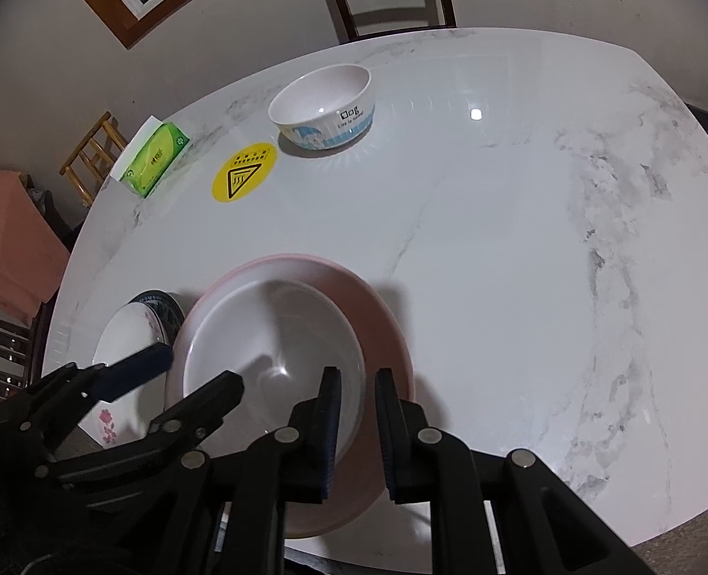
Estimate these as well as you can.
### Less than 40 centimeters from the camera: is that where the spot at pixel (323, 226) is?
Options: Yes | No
Yes

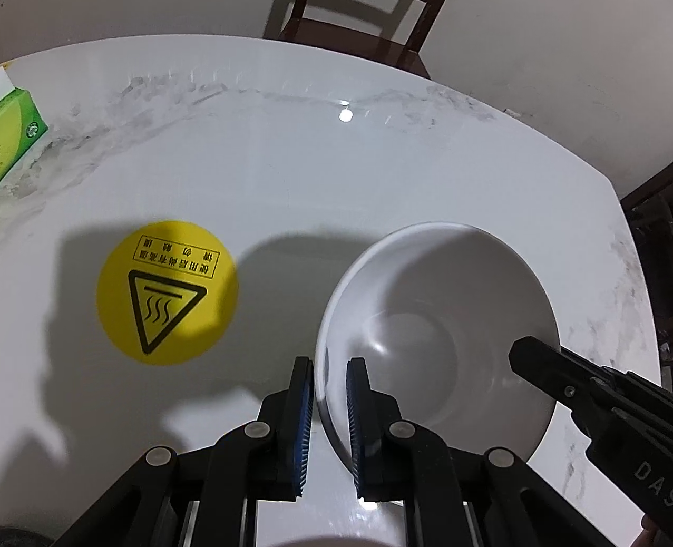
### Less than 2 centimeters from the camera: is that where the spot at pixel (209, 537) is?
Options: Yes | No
No

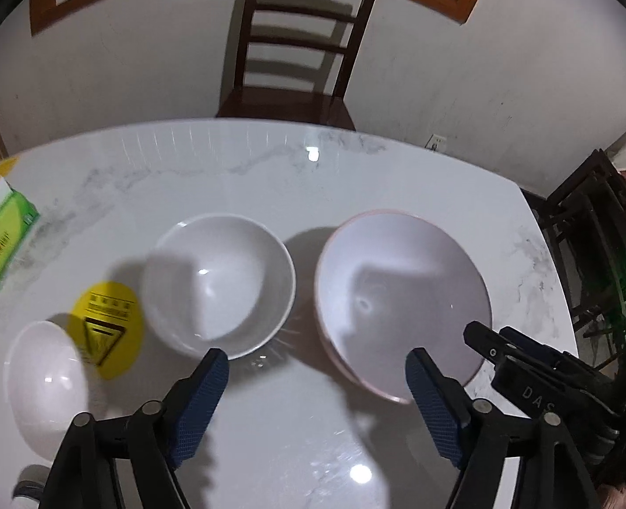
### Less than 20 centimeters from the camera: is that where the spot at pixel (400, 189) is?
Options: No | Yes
No

